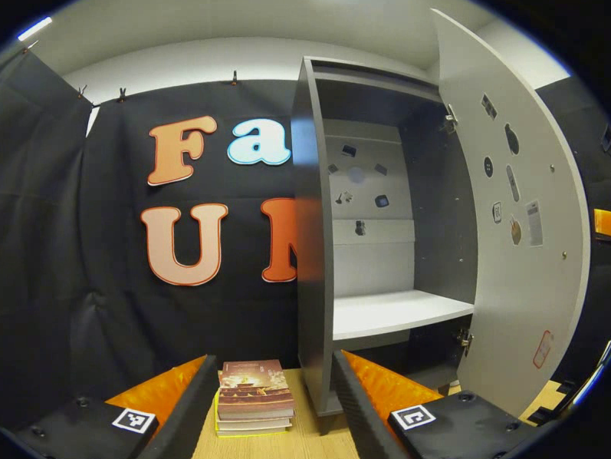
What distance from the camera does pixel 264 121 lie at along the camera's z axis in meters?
0.84

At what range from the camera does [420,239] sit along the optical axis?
0.70 m

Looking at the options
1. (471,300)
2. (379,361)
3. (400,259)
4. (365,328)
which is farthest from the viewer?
(400,259)

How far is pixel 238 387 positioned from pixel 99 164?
0.99 m

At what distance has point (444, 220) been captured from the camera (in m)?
0.59

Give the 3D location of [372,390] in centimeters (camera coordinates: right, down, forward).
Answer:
(3.8, 9.1, 9.6)

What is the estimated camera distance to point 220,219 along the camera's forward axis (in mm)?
751

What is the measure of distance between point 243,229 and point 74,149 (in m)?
0.78

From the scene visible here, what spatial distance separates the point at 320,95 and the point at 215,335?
2.921 feet

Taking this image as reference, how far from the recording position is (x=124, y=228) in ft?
2.31

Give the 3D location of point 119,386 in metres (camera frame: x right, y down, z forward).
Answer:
(-0.677, 0.673, 0.529)

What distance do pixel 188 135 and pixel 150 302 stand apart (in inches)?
28.23

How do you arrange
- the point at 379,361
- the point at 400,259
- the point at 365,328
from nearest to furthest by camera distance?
the point at 365,328
the point at 379,361
the point at 400,259

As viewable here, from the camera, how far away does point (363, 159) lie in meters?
0.73

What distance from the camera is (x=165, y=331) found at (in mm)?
688

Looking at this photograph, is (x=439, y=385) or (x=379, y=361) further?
(x=379, y=361)

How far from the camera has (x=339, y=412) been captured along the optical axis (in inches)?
13.89

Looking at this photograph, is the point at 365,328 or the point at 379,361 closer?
the point at 365,328

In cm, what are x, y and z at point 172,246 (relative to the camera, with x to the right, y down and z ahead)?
(-43.5, 6.0, 71.4)

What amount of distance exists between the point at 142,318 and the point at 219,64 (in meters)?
1.42

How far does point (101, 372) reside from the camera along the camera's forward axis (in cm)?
48.0

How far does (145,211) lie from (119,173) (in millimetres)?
234

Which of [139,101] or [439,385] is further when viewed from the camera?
[139,101]
